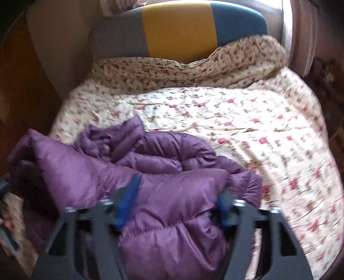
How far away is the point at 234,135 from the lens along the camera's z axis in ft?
0.791

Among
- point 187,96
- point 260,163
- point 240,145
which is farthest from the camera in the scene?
point 187,96

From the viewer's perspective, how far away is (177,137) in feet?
0.681

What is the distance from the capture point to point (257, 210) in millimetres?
66

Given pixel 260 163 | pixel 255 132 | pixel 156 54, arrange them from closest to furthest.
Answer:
pixel 260 163, pixel 255 132, pixel 156 54

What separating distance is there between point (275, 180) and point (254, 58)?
71.4 cm

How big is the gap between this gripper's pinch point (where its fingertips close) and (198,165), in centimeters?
6.0

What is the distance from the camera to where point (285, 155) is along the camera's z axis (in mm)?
187

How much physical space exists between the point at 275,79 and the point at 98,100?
920 mm

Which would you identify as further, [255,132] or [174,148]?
[255,132]

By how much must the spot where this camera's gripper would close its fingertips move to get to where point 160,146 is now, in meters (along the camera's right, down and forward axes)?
(-0.019, -0.033, 0.073)

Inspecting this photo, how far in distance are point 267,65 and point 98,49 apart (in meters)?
0.983

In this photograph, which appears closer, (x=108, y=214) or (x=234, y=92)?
(x=108, y=214)

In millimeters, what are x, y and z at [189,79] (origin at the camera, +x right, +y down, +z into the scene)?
(89, -331, 615)

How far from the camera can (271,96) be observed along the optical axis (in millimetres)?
382

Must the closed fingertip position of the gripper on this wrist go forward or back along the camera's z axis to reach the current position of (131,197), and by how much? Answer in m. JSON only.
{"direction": "back", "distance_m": 0.044}

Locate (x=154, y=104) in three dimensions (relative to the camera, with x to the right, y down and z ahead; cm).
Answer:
(-5.5, -12.1, 38.9)

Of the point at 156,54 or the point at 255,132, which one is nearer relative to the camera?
the point at 255,132

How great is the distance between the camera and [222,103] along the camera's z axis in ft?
1.231

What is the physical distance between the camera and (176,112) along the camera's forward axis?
36.2 cm

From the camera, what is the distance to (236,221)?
0.198 feet

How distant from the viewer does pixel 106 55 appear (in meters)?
0.577

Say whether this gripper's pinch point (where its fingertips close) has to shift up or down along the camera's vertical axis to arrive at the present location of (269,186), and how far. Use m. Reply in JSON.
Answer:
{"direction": "down", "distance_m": 0.031}

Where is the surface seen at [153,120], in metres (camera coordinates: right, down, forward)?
(-0.048, -0.064, 0.341)

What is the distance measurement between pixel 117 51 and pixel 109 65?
0.321 feet

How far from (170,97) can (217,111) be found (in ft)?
0.538

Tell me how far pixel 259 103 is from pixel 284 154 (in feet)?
0.793
